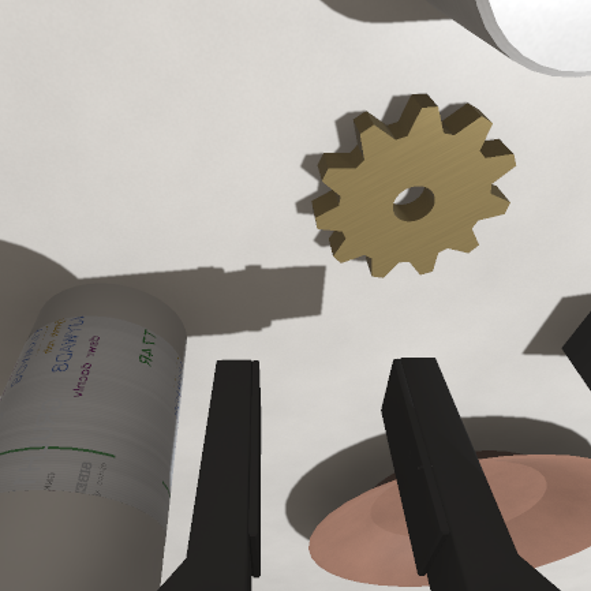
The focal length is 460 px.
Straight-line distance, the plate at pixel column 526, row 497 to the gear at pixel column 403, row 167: 0.25 m.
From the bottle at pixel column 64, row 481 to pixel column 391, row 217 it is 0.10 m.
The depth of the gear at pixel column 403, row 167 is 0.12 m.
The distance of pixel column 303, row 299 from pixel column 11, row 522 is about 0.10 m.
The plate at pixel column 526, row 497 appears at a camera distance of 0.29 m.
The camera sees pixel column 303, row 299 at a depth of 0.16 m.
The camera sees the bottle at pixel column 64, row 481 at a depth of 0.10 m.
